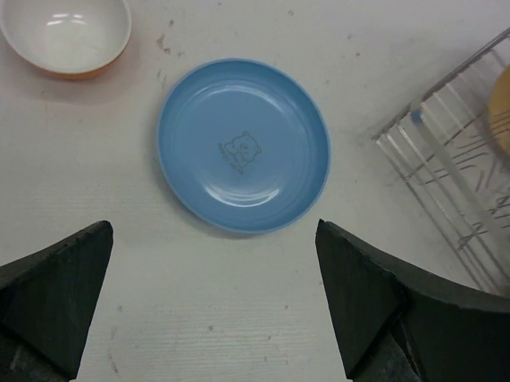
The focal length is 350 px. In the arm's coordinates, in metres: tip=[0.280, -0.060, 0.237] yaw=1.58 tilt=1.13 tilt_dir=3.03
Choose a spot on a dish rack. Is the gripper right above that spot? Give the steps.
Dish rack: at (439, 178)
Going straight down, the gripper lands at: (162, 267)
Offset right in the picture: about 0.363 m
Offset up in the picture: about 0.123 m
Picture right, in the arm's axes = (cos(yaw), sin(yaw)) = (cos(1.58), sin(1.58)) = (-0.009, 1.000)
Picture up, in the arm's axes = (-sin(yaw), cos(yaw)) = (-1.000, -0.009)
Move = offset right * picture right + offset up * picture up = 0.363 * (-0.009, 1.000) + 0.123 * (-1.000, -0.009) = (-0.126, 0.362) m
Goal = tip + move = (0.280, -0.060) + (-0.126, 0.362) = (0.154, 0.302) m
Distance to move = sqrt((-0.126)^2 + 0.362^2) = 0.383 m
Lined up (within 0.02 m)? 0.383 >= 0.02, so no
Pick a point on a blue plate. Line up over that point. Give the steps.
Blue plate: at (243, 139)
Going straight down, the gripper lands at: (162, 267)
Offset right in the picture: about 0.081 m
Offset up in the picture: about 0.143 m
Picture right, in the arm's axes = (cos(yaw), sin(yaw)) = (cos(1.58), sin(1.58)) = (-0.009, 1.000)
Picture up, in the arm's axes = (-sin(yaw), cos(yaw)) = (-1.000, -0.009)
Move = offset right * picture right + offset up * picture up = 0.081 * (-0.009, 1.000) + 0.143 * (-1.000, -0.009) = (-0.144, 0.080) m
Goal = tip + move = (0.280, -0.060) + (-0.144, 0.080) = (0.136, 0.020) m
Distance to move = sqrt((-0.144)^2 + 0.080^2) = 0.165 m
Lined up already (within 0.02 m)? 0.165 >= 0.02, so no
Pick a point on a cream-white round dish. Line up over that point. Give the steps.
Cream-white round dish: at (64, 19)
Going straight down, the gripper lands at: (162, 267)
Offset right in the picture: about -0.120 m
Offset up in the picture: about 0.253 m
Picture right, in the arm's axes = (cos(yaw), sin(yaw)) = (cos(1.58), sin(1.58)) = (-0.009, 1.000)
Picture up, in the arm's axes = (-sin(yaw), cos(yaw)) = (-1.000, -0.009)
Move = offset right * picture right + offset up * picture up = -0.120 * (-0.009, 1.000) + 0.253 * (-1.000, -0.009) = (-0.252, -0.122) m
Goal = tip + move = (0.280, -0.060) + (-0.252, -0.122) = (0.028, -0.182) m
Distance to move = sqrt((-0.252)^2 + (-0.122)^2) = 0.280 m
Lined up already (within 0.02 m)? 0.280 >= 0.02, so no
